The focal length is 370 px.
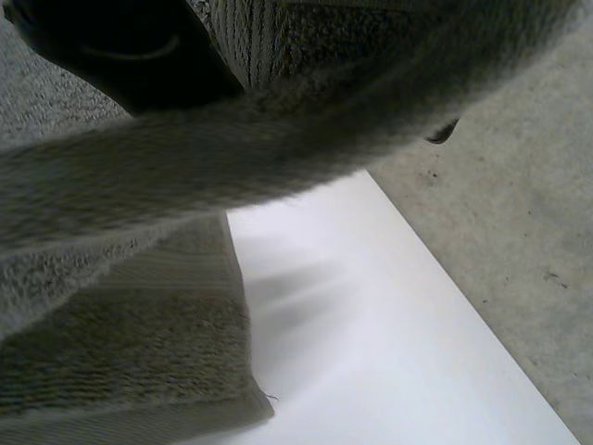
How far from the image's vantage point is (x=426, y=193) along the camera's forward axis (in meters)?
0.56

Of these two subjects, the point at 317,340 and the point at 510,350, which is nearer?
the point at 317,340

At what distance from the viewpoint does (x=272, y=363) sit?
0.732 ft

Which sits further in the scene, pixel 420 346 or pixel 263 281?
pixel 420 346

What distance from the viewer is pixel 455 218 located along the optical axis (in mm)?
538

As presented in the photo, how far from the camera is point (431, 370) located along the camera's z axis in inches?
13.30

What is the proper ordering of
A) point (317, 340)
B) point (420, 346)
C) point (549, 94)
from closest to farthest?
point (317, 340)
point (420, 346)
point (549, 94)

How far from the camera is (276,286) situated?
0.27 metres

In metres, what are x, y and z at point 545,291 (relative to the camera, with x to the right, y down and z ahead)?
(0.332, 0.095, 0.476)

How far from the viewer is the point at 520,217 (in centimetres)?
48.9

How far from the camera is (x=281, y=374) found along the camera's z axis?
221mm

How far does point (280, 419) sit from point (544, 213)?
44.8cm

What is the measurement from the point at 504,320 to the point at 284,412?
1.397 feet

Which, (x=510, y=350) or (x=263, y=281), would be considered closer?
(x=263, y=281)

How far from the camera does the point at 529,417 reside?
1.355 feet

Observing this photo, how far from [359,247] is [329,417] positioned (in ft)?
0.68

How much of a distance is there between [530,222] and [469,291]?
0.13 metres

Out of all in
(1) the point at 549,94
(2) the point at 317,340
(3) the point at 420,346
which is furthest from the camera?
(1) the point at 549,94

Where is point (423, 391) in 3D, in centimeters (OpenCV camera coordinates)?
(11.1, 14.6, 30.8)

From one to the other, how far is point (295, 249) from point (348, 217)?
139 millimetres

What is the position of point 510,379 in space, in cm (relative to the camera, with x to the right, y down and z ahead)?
(27.0, 19.8, 44.8)

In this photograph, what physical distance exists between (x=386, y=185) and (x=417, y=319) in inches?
10.50

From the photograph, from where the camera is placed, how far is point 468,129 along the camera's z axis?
521 millimetres
